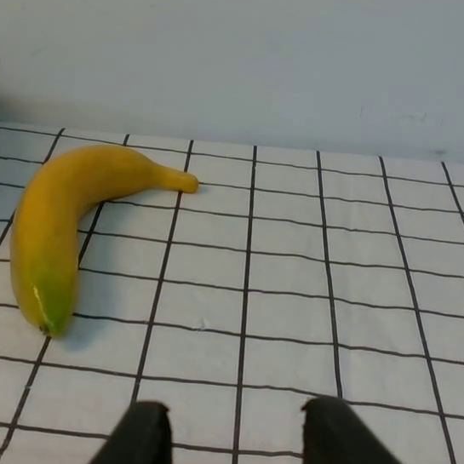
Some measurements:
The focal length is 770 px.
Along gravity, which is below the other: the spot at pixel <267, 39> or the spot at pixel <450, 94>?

The spot at pixel <450, 94>

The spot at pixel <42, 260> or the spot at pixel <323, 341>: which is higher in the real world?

The spot at pixel <42, 260>

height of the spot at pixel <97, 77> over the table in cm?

3.9 cm

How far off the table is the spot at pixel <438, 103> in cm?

4.6 cm

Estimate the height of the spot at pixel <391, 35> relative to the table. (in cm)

9.2 cm

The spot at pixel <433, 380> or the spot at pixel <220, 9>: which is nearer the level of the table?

The spot at pixel <433, 380>

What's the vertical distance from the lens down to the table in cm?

25.6 cm

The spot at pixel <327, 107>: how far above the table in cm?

3.4 cm

